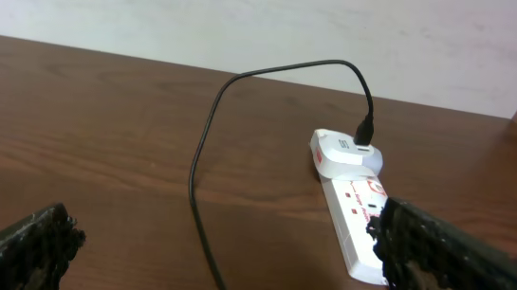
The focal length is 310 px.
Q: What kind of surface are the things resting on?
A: They are resting on a brown wooden surface.
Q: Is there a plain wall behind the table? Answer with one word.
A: Yes
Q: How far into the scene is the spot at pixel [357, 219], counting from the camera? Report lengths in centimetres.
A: 30.1 centimeters.
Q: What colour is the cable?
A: The cable is black.
